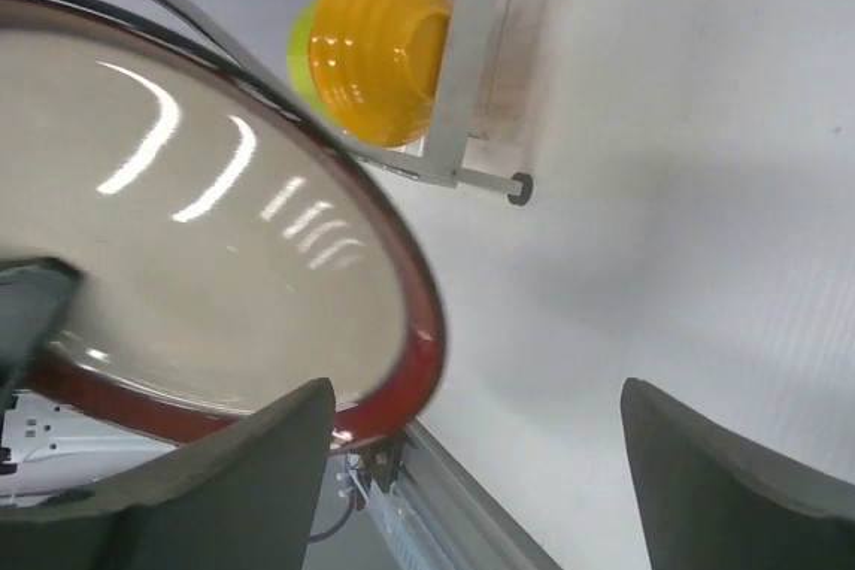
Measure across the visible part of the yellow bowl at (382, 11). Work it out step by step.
Real size ≈ 8.0 cm
Opposite edges: (313, 36), (440, 60)
Size in the image = √((440 - 313)² + (60 - 36)²) = 129 px
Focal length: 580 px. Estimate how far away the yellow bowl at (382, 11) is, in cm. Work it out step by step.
Distance from the camera = focal length · real size / size in the image = 580 · 8.0 / 129 = 36.0 cm
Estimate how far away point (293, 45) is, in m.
0.466
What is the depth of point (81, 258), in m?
0.200
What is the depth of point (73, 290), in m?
0.206
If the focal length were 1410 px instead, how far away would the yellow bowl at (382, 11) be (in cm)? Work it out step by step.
Distance from the camera = focal length · real size / size in the image = 1410 · 8.0 / 129 = 87.4 cm
